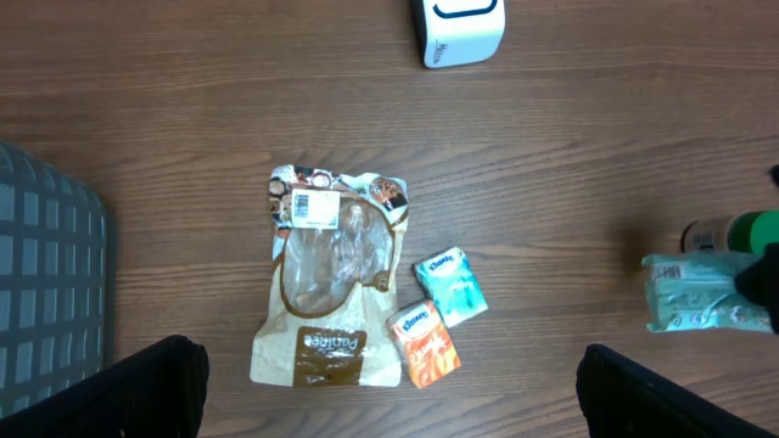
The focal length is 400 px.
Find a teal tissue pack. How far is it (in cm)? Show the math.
Position in the image: (444, 274)
Edge pixels: (436, 256), (467, 318)
Size in pixels = sqrt((467 - 436)**2 + (318 - 256)**2) = 69 px
Actual size ~ 7.2 cm
Distance = focal length * actual size / size in pixels = 400 * 7.2 / 69 = 41.7 cm
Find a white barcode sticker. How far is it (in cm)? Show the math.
Position in the image: (314, 202)
Edge pixels: (292, 207), (338, 210)
Size in pixels = sqrt((338 - 292)**2 + (210 - 207)**2) = 46 px
Actual size ~ 4.7 cm
Distance = focal length * actual size / size in pixels = 400 * 4.7 / 46 = 40.9 cm
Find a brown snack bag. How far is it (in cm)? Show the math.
Position in the image: (323, 341)
Edge pixels: (324, 385), (345, 176)
Size in pixels = sqrt((345 - 324)**2 + (385 - 176)**2) = 210 px
Actual size ~ 21.9 cm
Distance = focal length * actual size / size in pixels = 400 * 21.9 / 210 = 41.7 cm
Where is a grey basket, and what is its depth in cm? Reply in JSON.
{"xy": [55, 218], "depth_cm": 31.0}
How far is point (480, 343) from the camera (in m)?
0.436
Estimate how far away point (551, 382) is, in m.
0.436
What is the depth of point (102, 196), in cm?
42.7
